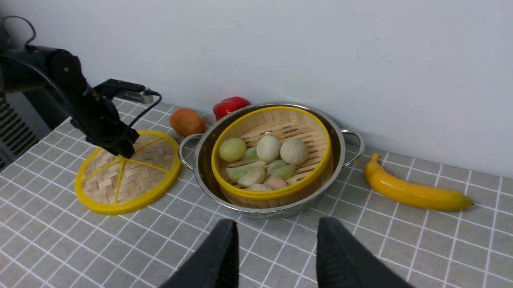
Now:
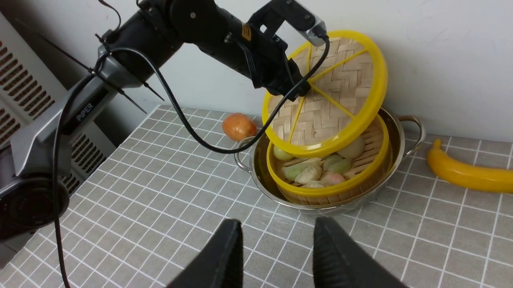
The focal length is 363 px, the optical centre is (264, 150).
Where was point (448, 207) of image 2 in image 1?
[380, 218]
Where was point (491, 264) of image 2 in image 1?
[413, 274]
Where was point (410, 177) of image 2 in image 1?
[348, 187]
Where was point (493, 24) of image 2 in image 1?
[435, 52]
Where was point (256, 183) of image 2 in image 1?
[198, 181]
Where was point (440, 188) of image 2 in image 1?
[374, 200]
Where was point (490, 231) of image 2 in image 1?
[415, 243]
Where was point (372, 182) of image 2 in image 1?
[312, 189]
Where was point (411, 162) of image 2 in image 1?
[350, 173]
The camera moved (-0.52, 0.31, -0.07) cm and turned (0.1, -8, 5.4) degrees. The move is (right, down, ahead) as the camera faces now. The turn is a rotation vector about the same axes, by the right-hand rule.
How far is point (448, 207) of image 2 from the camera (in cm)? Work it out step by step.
Same point in image 1: (380, 218)
Lens distortion: small
With the camera's turn undone = (380, 218) rotated by (-0.1, 8, -5.4) degrees = (445, 208)
Parallax in x = 445 − 448 = -3 px, too small to triangulate
Estimated depth ≈ 57.8 cm
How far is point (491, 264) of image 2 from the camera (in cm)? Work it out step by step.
Same point in image 1: (413, 274)
Lens distortion: small
With the camera's turn undone = (413, 274) rotated by (-0.1, 8, -5.4) degrees = (489, 266)
Parallax in x = 489 − 491 = -2 px, too small to triangulate
Estimated depth ≈ 50.2 cm
